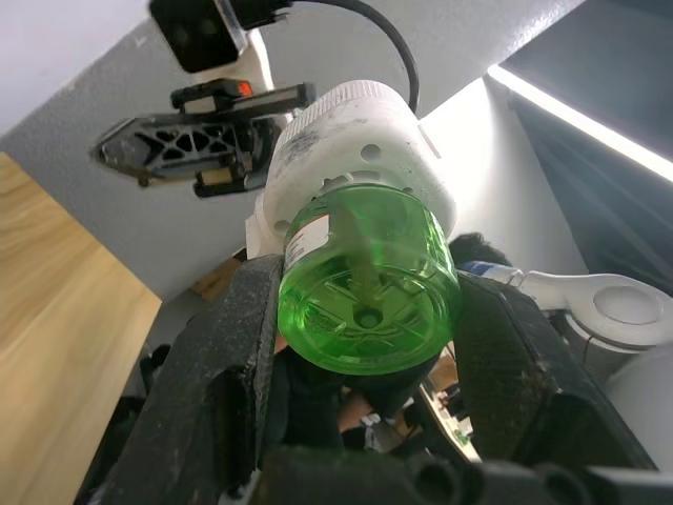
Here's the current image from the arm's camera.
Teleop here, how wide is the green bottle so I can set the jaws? around 0.038 meters
